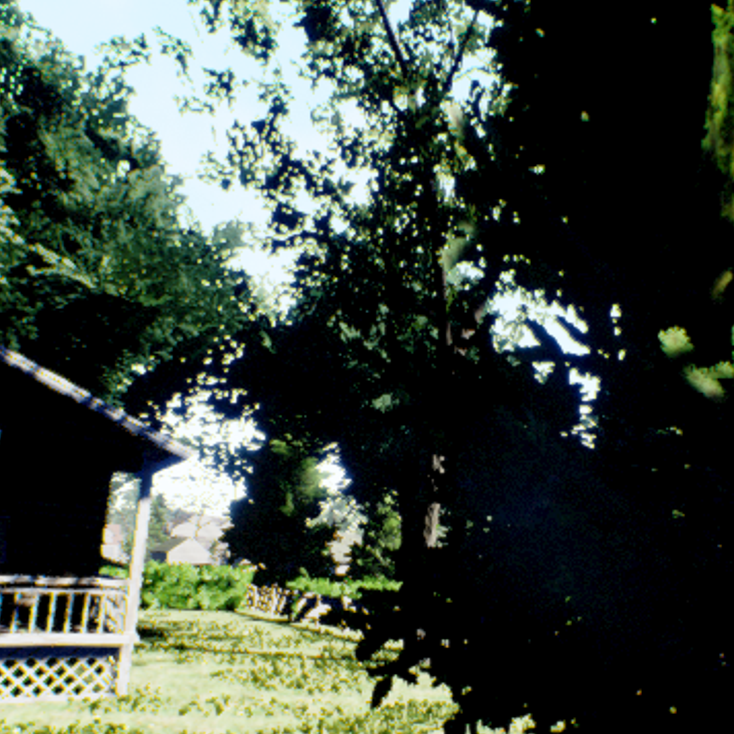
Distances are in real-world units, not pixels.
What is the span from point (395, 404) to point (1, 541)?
2208 cm

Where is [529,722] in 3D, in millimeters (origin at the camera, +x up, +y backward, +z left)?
(-6146, -10293, -2800)

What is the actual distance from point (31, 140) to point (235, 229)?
2526 centimetres

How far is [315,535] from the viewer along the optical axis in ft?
221

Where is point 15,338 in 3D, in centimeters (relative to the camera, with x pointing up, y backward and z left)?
(76, -2713, 1305)

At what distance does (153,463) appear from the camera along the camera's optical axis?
12833 millimetres

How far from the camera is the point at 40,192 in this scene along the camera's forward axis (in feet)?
112

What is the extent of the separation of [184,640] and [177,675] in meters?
6.78

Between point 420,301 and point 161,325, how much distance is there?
1579cm

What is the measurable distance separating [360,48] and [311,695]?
14.0 metres

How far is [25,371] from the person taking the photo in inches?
464

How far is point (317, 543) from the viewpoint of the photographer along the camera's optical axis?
66.5 metres

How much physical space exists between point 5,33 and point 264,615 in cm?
2805

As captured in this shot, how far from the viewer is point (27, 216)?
32739 mm

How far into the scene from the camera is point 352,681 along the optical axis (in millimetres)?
13758

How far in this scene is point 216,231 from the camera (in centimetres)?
5606

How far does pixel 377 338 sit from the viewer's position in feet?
140

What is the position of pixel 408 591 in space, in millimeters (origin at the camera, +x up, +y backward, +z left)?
(-1257, -3506, -235)
